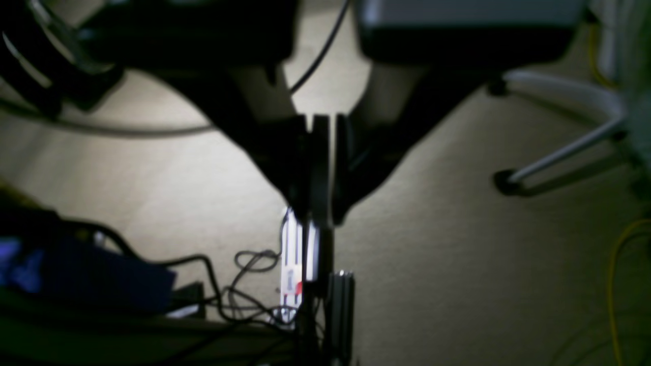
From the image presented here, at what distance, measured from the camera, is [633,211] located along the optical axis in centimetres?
55.3
